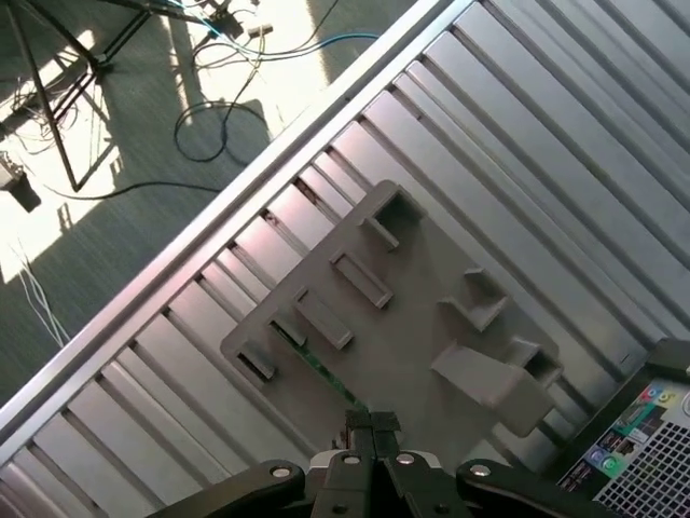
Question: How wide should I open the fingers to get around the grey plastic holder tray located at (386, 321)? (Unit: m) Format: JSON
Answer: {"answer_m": 0.214}

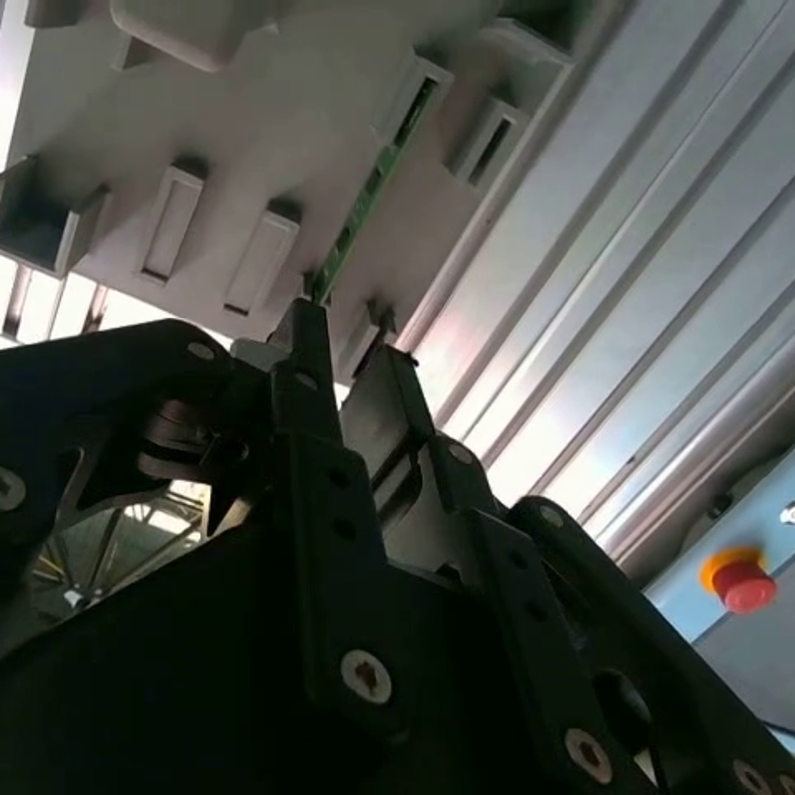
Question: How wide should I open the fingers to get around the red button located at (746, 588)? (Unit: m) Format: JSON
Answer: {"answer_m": 0.026}

